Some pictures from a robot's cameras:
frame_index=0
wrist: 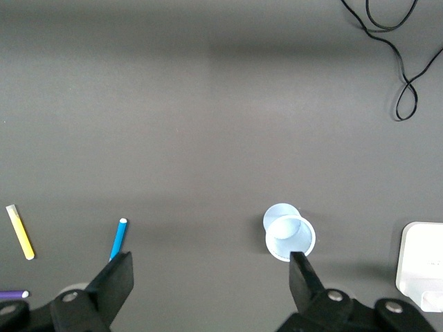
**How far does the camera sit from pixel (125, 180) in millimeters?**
582 mm

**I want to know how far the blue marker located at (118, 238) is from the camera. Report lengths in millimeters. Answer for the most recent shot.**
595 mm

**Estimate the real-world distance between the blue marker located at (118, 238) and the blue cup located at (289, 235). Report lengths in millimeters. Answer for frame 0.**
372 mm

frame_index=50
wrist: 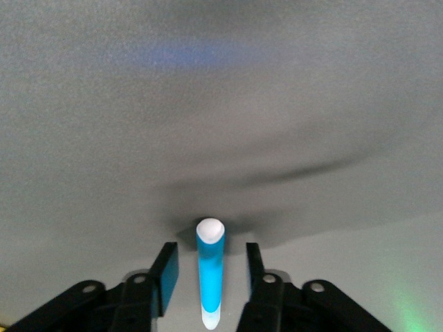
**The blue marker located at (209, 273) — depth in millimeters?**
161 mm

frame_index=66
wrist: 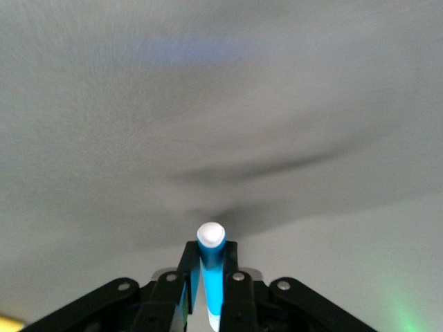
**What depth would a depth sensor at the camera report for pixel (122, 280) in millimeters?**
112 mm

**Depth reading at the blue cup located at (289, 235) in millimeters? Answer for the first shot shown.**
557 mm

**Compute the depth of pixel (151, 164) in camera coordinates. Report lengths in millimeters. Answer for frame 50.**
120 mm

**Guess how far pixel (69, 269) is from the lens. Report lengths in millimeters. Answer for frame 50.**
174 mm

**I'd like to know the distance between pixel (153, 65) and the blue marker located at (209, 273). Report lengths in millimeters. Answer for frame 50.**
122 mm

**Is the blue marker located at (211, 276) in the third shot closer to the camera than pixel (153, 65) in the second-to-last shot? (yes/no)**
No

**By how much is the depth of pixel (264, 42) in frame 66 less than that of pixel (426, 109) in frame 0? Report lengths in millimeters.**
430 mm

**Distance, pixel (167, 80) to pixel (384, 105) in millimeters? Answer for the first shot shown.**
442 mm

